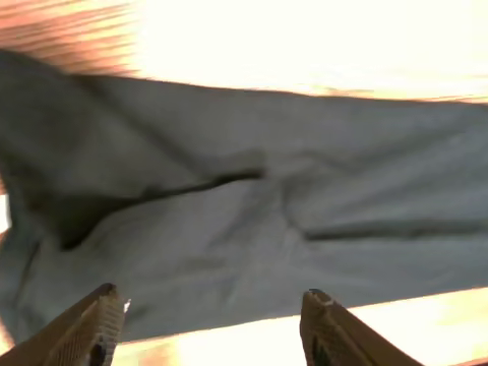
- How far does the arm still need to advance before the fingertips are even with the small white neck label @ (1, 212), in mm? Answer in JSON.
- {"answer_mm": 131}
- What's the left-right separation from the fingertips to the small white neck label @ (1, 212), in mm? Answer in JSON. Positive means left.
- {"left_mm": 151}
